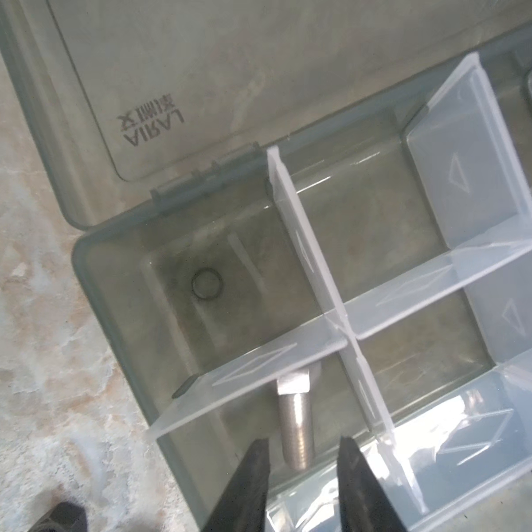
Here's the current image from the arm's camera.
Suppose you drive the end effector forward by 2 centimetres. Would you still come up short of the silver screw located at 294,421? Format: JSON
=> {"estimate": true}
aim check on the silver screw located at 294,421, tolerance 1.6 centimetres
Format: JSON
=> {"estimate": false}
